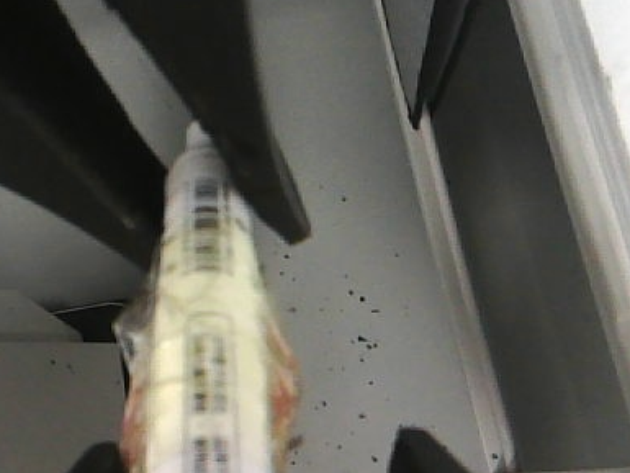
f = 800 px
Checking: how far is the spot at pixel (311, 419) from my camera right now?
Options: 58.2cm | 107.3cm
107.3cm
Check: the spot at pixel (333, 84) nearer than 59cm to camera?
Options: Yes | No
No
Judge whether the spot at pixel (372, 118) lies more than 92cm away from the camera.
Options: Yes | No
Yes
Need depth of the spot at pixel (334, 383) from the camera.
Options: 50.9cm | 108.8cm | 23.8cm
108.8cm
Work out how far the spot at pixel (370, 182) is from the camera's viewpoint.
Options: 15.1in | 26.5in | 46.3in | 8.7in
46.3in
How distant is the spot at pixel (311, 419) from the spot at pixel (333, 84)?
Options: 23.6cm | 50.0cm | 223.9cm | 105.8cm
50.0cm
